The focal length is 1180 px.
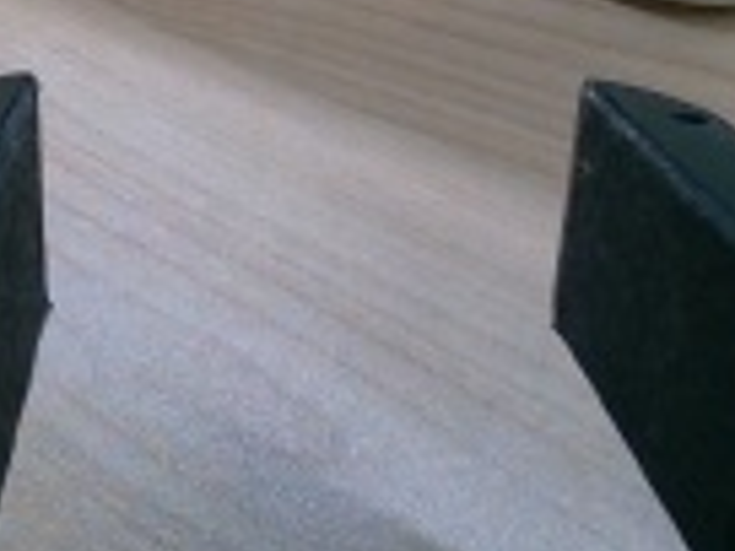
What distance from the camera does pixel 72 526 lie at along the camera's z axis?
4.93 inches

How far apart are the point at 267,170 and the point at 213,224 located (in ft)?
0.037

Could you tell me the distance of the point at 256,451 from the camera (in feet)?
0.435

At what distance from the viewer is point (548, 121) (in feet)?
0.540

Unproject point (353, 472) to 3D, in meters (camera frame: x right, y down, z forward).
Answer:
(-0.002, 0.021, 0.133)

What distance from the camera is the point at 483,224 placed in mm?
154

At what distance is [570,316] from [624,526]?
3.8 centimetres

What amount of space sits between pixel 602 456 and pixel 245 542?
0.041 meters

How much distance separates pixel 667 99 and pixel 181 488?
66 mm

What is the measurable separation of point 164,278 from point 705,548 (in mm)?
78

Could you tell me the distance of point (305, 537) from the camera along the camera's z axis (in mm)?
128

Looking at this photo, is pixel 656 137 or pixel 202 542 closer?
pixel 656 137

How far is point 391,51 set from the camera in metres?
0.169

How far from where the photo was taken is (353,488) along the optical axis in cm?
13.2

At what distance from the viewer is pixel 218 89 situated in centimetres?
16.2

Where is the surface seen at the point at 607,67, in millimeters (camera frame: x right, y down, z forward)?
(34, -30, 172)

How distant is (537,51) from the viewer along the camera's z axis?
6.77 inches

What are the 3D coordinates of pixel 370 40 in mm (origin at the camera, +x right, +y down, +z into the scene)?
(0, -34, 170)
